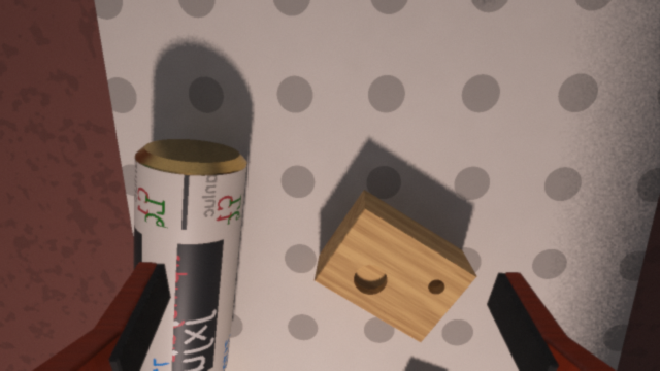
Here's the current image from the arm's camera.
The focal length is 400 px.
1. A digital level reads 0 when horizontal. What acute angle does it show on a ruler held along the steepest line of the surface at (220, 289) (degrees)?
60°
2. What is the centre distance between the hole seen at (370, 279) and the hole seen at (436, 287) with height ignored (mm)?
35mm
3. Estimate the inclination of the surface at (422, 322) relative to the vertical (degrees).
90°
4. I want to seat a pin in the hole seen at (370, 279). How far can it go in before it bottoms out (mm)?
6mm
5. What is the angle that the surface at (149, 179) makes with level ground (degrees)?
23°
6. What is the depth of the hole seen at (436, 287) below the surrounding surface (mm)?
7mm
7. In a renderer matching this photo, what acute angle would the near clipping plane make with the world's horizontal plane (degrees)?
17°
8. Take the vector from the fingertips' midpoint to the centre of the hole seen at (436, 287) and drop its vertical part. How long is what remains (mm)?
67mm
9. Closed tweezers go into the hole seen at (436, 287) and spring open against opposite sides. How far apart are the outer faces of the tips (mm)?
9mm
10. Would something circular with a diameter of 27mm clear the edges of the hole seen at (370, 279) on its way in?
no
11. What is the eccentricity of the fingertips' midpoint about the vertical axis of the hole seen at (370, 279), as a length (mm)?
45mm
